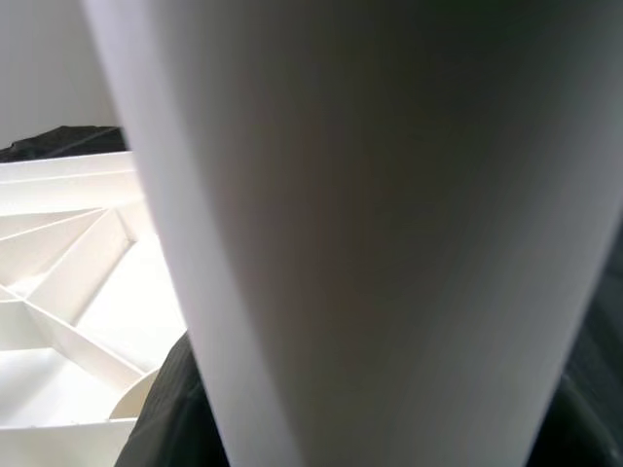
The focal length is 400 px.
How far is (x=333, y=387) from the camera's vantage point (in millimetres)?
61

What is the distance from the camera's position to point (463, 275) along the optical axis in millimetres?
51

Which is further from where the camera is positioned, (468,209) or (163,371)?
(163,371)

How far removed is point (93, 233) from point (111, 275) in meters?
0.040

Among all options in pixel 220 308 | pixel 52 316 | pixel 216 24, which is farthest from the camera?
pixel 52 316

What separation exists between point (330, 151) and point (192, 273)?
30 mm

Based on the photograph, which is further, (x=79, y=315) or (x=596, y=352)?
(x=79, y=315)

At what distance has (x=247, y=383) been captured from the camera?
0.064m

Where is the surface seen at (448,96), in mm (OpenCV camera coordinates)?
(15, -14, 42)

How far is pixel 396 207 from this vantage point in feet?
0.158

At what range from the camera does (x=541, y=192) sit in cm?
4.8

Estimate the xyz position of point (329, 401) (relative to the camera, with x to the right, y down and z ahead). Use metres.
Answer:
(0.003, 0.027, 0.063)

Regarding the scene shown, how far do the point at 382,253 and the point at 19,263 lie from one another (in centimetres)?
32.2

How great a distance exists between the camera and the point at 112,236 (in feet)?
1.009

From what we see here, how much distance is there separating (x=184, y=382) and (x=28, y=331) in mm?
226

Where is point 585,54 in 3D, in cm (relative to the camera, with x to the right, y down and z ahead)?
(2.9, -1.8, 4.2)

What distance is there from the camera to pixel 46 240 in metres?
0.300

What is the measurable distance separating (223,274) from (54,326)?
21.9 centimetres

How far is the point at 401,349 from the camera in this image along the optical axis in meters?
0.056

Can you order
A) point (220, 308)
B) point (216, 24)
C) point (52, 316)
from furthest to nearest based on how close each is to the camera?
1. point (52, 316)
2. point (220, 308)
3. point (216, 24)

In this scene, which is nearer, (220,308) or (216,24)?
(216,24)

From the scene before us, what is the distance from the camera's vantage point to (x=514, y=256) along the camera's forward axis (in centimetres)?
5.0
